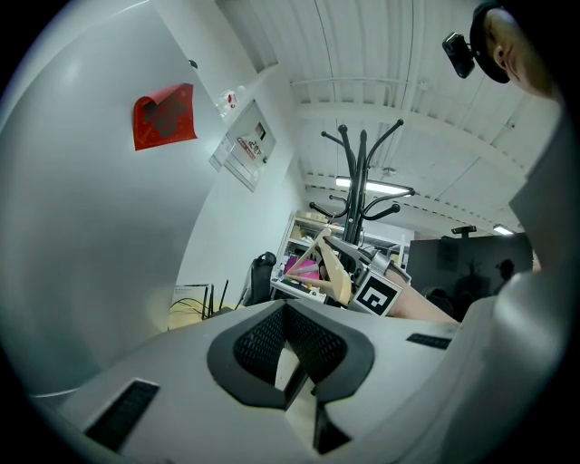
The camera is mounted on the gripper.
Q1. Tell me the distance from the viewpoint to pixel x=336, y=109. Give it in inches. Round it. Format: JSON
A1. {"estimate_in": 47}

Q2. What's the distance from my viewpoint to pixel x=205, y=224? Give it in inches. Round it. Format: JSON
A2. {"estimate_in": 30}

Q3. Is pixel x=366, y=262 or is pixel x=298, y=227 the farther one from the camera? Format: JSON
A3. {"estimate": "pixel x=298, y=227"}

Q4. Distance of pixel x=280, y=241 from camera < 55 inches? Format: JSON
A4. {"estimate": false}

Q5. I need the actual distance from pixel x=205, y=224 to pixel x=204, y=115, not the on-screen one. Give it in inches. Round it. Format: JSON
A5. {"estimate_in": 25}

